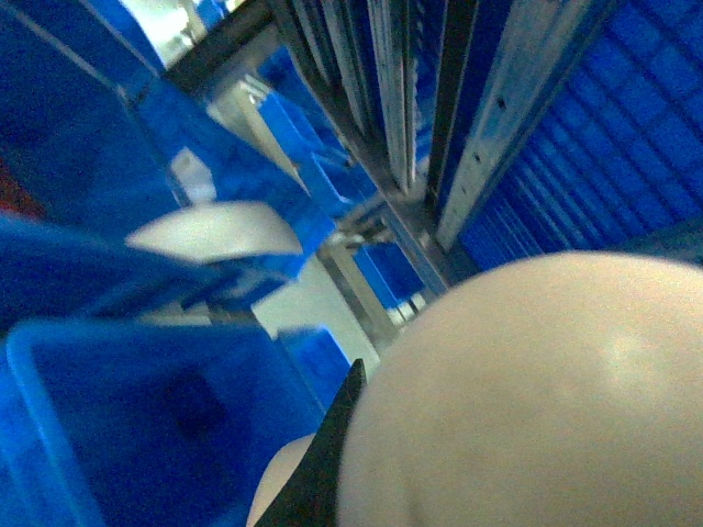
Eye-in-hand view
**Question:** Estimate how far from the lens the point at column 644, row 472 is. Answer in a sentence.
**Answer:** The point at column 644, row 472 sits 2.1 inches from the camera.

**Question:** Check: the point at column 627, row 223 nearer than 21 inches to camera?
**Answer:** yes

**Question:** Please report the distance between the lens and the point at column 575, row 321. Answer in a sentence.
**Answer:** From the look of it, the point at column 575, row 321 is 2.6 inches from the camera.

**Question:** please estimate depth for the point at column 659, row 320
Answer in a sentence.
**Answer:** The depth of the point at column 659, row 320 is 2.5 inches.

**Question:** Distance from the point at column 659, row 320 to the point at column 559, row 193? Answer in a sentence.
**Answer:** From the point at column 559, row 193 to the point at column 659, row 320 it is 14.5 inches.

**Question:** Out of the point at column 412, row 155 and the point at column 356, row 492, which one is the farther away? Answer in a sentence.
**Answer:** Seen from the camera, of the point at column 412, row 155 and the point at column 356, row 492 the further one is the point at column 412, row 155.

